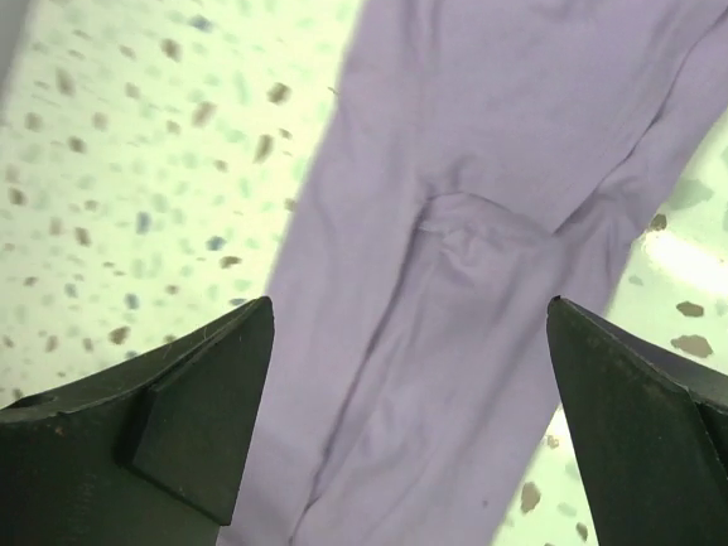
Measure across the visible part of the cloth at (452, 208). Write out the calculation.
True span ≈ 22.9 cm
Edges: (326, 136), (608, 298)
Span in pixels = √((608 − 326)² + (298 − 136)²) = 325 px
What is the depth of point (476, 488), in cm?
32.9
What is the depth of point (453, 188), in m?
0.336
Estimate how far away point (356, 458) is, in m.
0.363
